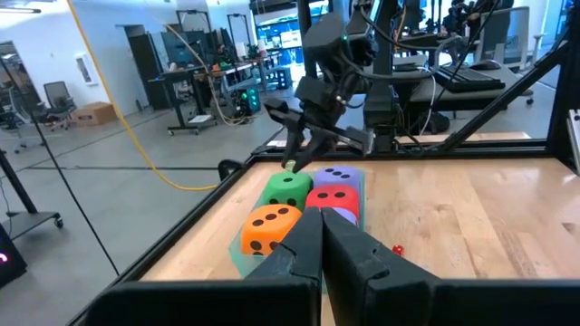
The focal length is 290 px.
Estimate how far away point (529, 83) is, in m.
0.595
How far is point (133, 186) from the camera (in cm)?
306.5
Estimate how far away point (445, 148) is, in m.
0.701
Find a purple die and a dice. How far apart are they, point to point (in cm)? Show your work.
Purple die: pixel (331, 176), depth ≈ 52.8 cm
Dice: pixel (273, 220), depth ≈ 42.1 cm
Gap in the image plane ≈ 11.4 cm
Depth gap = 52.8 − 42.1 = 10.7 cm
Distance = √(gap in the image plane² + depth gap²) = √(11.4² + 10.7²) = 15.6 cm
